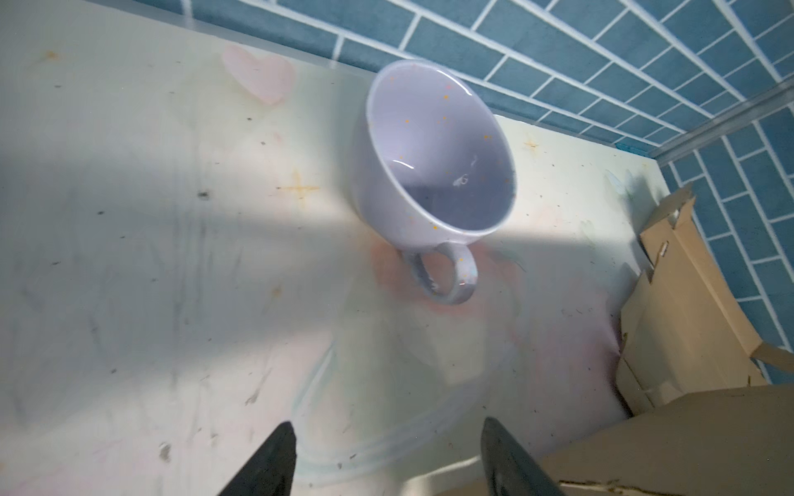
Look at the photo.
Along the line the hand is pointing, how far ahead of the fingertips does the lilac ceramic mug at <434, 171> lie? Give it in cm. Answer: About 19.3 cm, forward only.
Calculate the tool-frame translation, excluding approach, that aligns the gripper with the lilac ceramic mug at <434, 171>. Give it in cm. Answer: 4.6 cm right and 5.1 cm up.
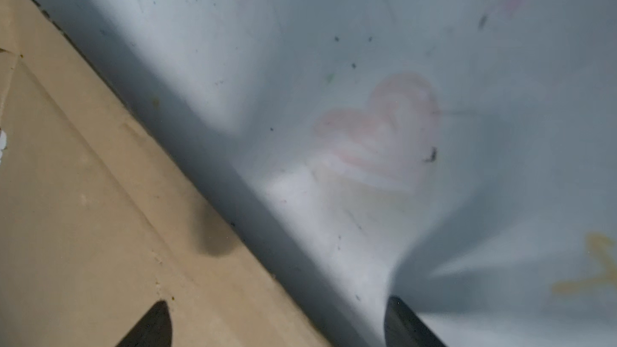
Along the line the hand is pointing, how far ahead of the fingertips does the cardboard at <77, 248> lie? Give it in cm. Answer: About 5.8 cm, forward only.
